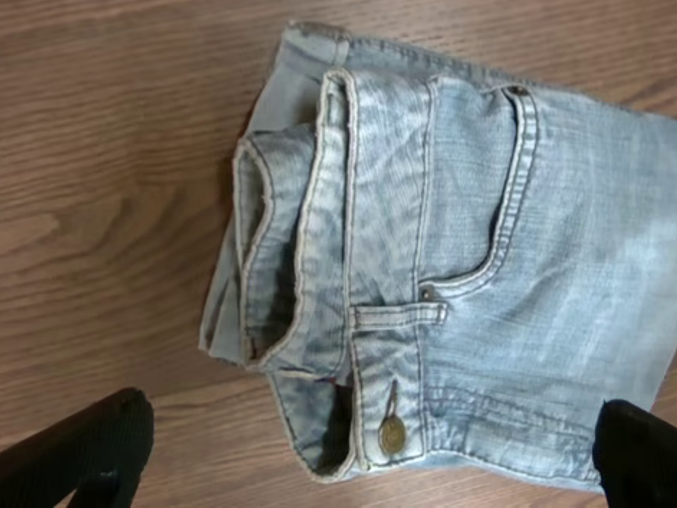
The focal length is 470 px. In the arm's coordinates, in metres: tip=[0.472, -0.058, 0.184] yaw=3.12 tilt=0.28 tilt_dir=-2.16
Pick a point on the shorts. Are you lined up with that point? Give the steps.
Shorts: at (490, 249)
Where the gripper would land: (333, 263)
Gap right in the image ≈ 0.088 m
Gap up in the image ≈ -0.001 m
Image right, in the arm's axes = (cos(yaw), sin(yaw)) = (cos(3.12), sin(3.12)) = (-1.000, 0.022)
Image up, in the arm's axes = (-sin(yaw), cos(yaw)) = (-0.022, -1.000)
Move = gap right * image right + gap up * image up = 0.088 * (-1.000, 0.022) + (-0.001) * (-0.022, -1.000) = (-0.088, 0.003) m
New position = tip + move = (0.472, -0.058) + (-0.088, 0.003) = (0.384, -0.055) m
Length of the move = sqrt((-0.088)^2 + 0.003^2) = 0.088 m
Lined up (within 0.02 m)? 0.088 >= 0.02, so no
